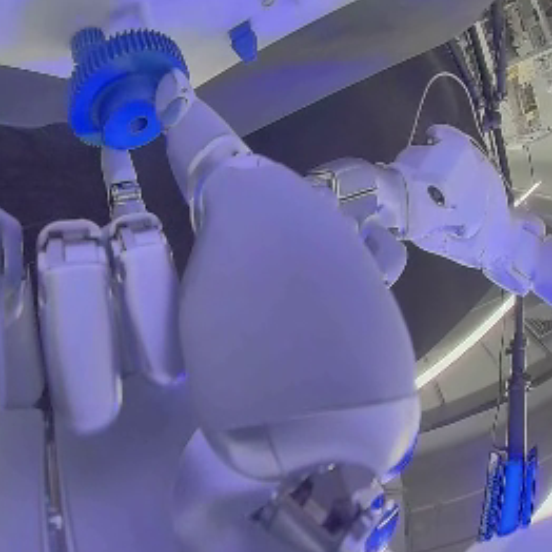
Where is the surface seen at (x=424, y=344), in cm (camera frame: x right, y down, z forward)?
(75.5, 29.8, 139.1)

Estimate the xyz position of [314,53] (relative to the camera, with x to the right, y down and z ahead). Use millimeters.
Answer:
(62, -223, 322)

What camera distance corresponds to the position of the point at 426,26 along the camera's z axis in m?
0.357

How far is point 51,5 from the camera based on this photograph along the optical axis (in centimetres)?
7.9

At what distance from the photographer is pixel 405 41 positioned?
0.400 meters

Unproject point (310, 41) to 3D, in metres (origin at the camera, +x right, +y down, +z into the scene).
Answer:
(0.050, -0.206, 0.277)

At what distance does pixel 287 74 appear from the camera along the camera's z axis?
36.2 centimetres

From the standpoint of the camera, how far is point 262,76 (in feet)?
1.088

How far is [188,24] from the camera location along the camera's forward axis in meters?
0.158

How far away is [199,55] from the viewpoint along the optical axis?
21.1 centimetres

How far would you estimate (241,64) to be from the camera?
0.879 feet

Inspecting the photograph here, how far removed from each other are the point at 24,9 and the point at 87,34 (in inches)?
1.64

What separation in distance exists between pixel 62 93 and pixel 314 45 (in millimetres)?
280

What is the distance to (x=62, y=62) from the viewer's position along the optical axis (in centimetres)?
12.3
